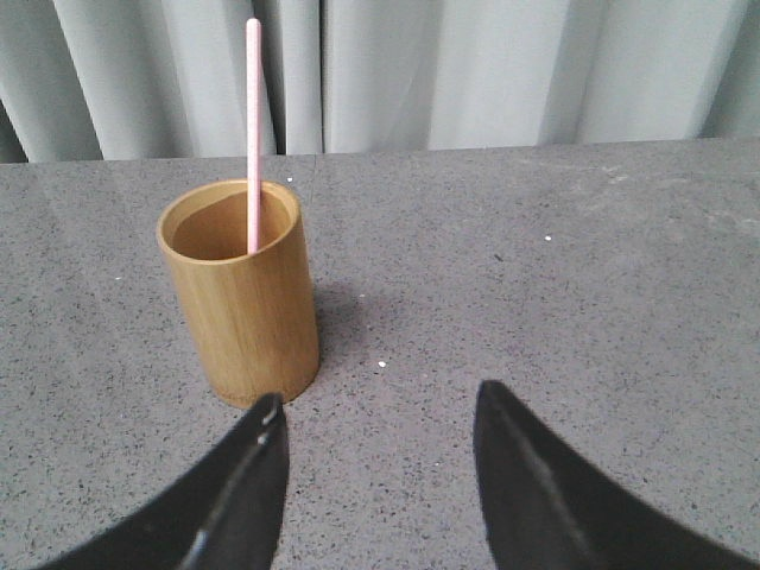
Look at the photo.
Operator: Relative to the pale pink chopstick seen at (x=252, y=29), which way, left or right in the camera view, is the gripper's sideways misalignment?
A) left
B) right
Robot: B
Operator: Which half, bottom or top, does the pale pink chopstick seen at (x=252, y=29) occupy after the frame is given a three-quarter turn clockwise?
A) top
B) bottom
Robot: B
